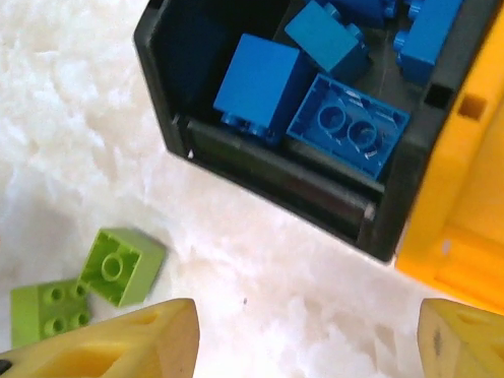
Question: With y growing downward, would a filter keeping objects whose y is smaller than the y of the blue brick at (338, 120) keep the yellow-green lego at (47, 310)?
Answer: No.

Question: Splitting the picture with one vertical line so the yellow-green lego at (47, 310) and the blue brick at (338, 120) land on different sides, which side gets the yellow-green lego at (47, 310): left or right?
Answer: Left.

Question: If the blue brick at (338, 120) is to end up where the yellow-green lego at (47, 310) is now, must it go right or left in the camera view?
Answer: Left.

